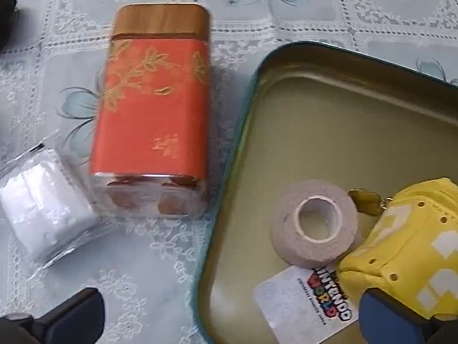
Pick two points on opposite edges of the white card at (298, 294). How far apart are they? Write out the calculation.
Actual size ≈ 5.0 cm
Endpoints: (285, 269), (324, 341)
Size in the image = √((324 - 285)² + (341 - 269)²) = 82 px
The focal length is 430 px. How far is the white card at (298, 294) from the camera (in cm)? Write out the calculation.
Depth = focal length × actual size / size in the image = 430 × 5.0 / 82 = 26.2 cm
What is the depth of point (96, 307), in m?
0.132
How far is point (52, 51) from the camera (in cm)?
30.5
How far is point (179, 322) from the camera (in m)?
0.245
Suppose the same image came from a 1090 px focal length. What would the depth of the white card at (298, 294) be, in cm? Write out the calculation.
Depth = focal length × actual size / size in the image = 1090 × 5.0 / 82 = 66.5 cm
